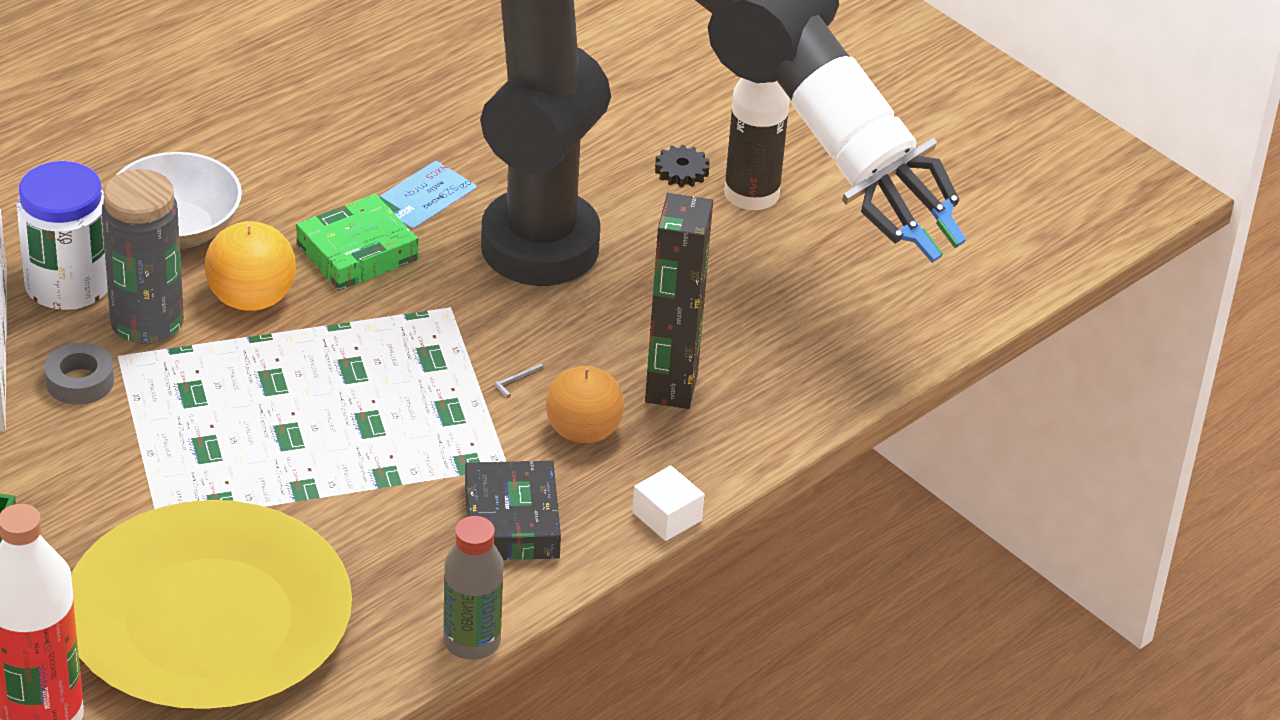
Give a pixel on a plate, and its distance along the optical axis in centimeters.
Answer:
[209, 604], 257.5 centimeters

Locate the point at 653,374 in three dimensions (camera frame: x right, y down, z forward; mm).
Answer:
(12, 12, 2760)

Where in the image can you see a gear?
(682, 166)

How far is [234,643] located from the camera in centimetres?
254.5

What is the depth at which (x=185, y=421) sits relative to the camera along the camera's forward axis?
273.6cm

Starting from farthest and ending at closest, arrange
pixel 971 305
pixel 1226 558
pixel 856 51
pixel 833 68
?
1. pixel 1226 558
2. pixel 856 51
3. pixel 971 305
4. pixel 833 68

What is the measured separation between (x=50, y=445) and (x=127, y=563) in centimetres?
16.7

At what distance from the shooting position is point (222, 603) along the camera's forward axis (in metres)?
2.577

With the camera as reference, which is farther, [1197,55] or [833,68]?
[1197,55]

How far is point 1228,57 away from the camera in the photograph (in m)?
2.960

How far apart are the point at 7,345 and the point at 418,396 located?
1.188 ft

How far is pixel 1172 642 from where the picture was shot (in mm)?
3453

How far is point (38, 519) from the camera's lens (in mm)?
2344

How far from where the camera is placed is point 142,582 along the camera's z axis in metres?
2.588

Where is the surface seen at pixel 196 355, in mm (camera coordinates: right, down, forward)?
(-386, -4, 2798)

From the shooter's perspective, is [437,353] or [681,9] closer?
[437,353]

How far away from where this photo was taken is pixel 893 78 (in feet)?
10.330

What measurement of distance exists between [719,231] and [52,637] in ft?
2.726

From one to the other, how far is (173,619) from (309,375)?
1.014 feet
